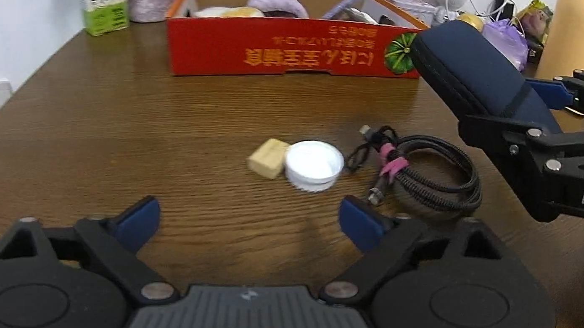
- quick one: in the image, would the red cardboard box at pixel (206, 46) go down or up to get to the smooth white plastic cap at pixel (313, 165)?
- Down
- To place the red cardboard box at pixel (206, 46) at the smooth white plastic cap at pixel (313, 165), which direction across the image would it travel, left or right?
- Right
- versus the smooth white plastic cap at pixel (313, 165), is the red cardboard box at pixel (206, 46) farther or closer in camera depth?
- Farther
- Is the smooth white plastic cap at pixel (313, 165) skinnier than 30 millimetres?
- No
